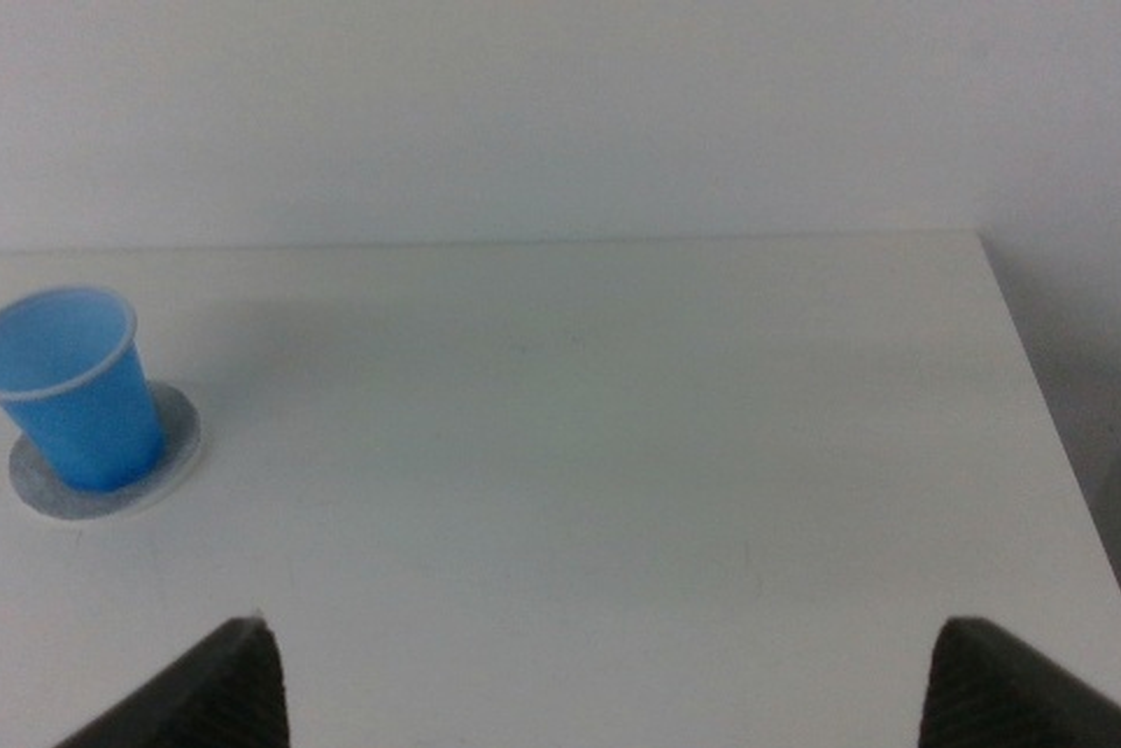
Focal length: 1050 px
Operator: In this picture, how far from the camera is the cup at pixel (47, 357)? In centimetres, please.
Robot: 47.4 centimetres.
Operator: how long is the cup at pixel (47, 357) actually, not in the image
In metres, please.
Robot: 0.091 metres.
